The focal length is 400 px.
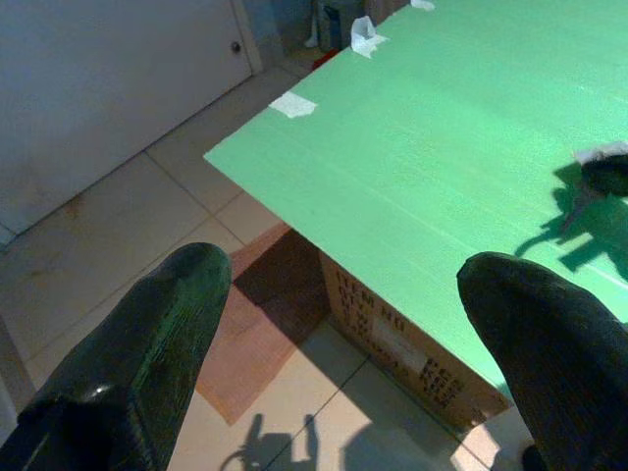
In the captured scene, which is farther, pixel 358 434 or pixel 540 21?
pixel 358 434

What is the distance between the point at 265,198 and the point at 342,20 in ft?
3.11

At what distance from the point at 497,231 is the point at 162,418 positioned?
31.8 cm

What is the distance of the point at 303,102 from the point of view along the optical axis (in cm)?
44.8

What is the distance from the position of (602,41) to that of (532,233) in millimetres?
286

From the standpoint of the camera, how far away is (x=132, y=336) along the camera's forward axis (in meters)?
0.06

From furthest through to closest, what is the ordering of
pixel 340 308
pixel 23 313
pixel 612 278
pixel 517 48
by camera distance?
pixel 23 313 → pixel 340 308 → pixel 517 48 → pixel 612 278

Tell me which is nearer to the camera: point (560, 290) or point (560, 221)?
point (560, 290)

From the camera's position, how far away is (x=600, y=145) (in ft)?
1.20

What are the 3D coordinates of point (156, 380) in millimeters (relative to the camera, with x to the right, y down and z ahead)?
(-25, 22, 63)

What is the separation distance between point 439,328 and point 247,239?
0.71 meters

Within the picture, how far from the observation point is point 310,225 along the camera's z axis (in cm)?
35.6

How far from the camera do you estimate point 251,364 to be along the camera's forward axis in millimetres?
821

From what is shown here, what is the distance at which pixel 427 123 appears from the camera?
0.41 metres

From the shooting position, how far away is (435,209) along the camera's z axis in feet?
1.15

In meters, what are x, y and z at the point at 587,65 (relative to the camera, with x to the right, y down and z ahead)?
(0.288, -0.185, 0.428)

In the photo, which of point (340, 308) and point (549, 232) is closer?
point (549, 232)

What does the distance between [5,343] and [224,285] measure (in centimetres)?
101.1

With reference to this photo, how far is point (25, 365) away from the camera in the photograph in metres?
0.84

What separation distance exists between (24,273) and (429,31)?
3.341ft

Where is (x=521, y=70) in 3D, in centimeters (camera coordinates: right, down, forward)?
(22.2, -18.3, 43.7)

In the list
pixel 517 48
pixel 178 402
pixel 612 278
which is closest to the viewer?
pixel 178 402

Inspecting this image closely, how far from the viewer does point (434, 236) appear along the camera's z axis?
33.4cm
